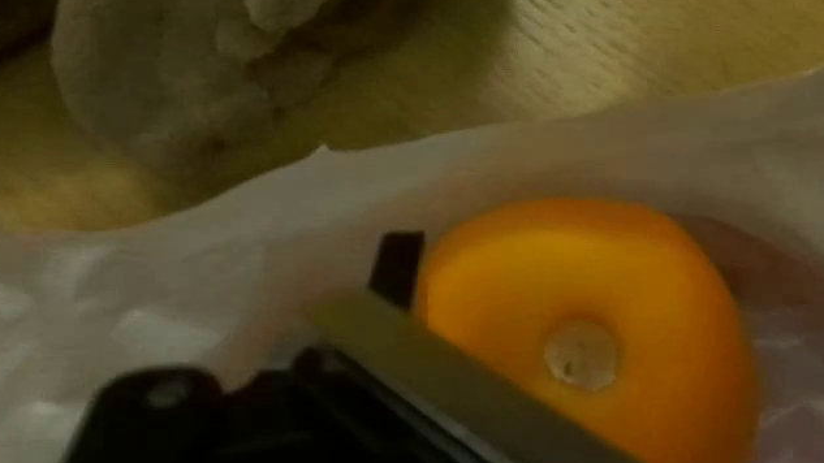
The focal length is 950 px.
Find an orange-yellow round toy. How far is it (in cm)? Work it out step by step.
Location: (626, 308)
Edges: (465, 223), (761, 406)
Apparent span = √((761 - 465)² + (406 - 223)²) = 348 px
Physical span ≈ 6.8 cm
Depth = focal length × physical span / apparent span = 950 × 6.8 / 348 = 18.6 cm
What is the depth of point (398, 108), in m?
0.255
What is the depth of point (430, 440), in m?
0.091
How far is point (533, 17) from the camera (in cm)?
27.0
